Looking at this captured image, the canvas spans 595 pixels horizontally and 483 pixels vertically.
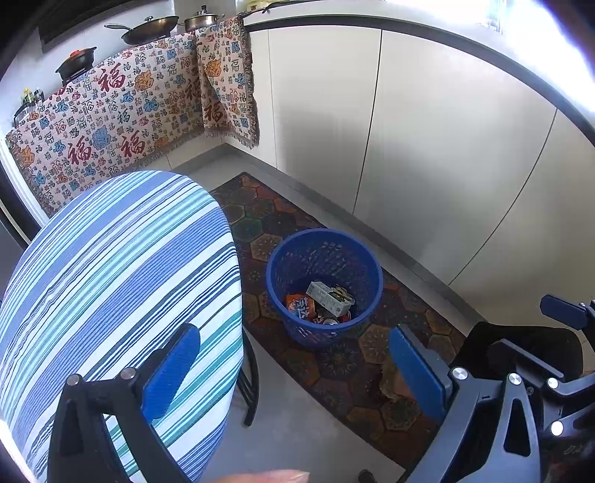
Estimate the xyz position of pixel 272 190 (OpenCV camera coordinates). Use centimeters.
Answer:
(-9.5, -30.5, 101.8)

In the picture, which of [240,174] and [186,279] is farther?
[240,174]

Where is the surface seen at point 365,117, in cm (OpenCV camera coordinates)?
(18.9, -36.3, 49.7)

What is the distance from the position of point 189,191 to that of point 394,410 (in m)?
0.757

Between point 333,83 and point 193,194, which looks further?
point 333,83

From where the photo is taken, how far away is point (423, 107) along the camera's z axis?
1.202 feet

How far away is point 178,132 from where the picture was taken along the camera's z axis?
34.74 inches

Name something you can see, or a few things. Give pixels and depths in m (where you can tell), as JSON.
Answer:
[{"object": "blue striped cloth", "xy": [112, 275], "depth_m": 0.222}, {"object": "blue mesh waste basket", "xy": [296, 260]}, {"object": "orange snack wrapper", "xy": [299, 305], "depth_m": 0.644}, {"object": "white carton", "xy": [329, 297], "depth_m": 0.629}, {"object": "patterned cloth", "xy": [123, 119], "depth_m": 0.630}]

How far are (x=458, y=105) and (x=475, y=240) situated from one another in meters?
0.344

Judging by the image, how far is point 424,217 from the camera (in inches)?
21.91

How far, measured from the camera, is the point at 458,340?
1.992 ft

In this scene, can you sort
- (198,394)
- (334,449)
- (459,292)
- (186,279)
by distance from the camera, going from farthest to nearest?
(459,292) → (334,449) → (186,279) → (198,394)

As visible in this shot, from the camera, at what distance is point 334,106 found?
0.541 meters

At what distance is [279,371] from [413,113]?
2.550 feet

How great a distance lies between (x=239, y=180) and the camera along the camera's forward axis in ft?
3.521

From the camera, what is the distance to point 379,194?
0.632 metres

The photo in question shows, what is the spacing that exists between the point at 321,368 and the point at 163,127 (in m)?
1.163

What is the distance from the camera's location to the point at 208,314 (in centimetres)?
19.7
